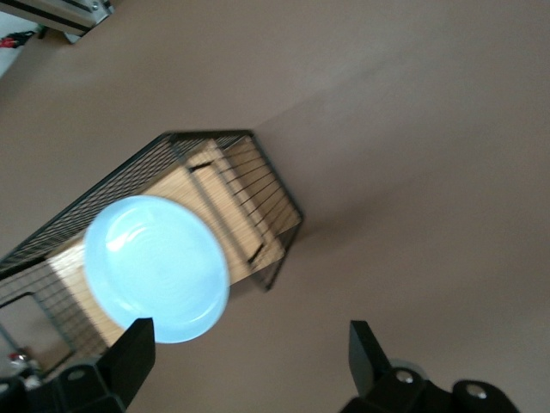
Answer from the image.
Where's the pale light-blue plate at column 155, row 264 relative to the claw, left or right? Left
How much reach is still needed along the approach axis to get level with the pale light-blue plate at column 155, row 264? 20.5 centimetres
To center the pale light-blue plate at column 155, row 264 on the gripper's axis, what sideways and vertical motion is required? 12.2 centimetres left, then 2.7 centimetres down
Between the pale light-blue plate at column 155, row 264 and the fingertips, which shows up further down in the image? The fingertips
